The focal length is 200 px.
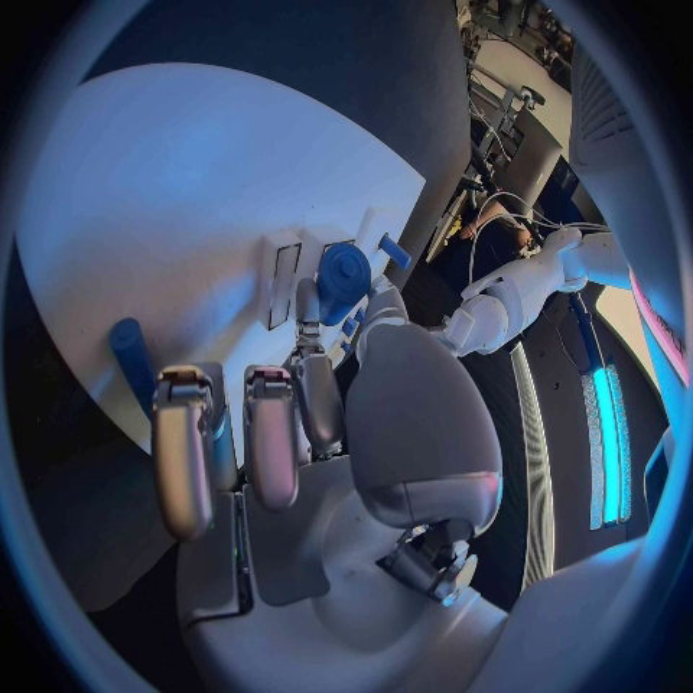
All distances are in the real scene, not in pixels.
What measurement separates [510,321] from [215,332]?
41.7 centimetres

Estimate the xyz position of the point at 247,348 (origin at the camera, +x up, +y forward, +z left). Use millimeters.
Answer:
(-2, 144, 74)

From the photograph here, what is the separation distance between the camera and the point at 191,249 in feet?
0.219

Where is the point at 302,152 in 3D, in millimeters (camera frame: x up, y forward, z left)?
(82, 82, 21)

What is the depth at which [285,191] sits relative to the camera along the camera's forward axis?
90 millimetres

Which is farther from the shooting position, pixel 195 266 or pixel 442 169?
pixel 442 169

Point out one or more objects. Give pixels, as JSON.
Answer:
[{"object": "long blue peg", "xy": [132, 355]}]

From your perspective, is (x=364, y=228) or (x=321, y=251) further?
(x=364, y=228)

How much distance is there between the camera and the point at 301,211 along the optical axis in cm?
10.8

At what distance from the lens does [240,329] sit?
0.125 meters

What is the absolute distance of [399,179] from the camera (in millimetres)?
180

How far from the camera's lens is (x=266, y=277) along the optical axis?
0.110 meters

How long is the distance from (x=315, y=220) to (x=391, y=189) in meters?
0.112

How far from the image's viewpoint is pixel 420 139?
16.3cm

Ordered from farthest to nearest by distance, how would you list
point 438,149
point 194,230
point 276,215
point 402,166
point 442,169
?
1. point 442,169
2. point 438,149
3. point 402,166
4. point 276,215
5. point 194,230

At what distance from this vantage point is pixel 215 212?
0.067 m

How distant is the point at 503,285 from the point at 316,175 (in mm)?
358

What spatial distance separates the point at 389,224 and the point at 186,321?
23.0cm
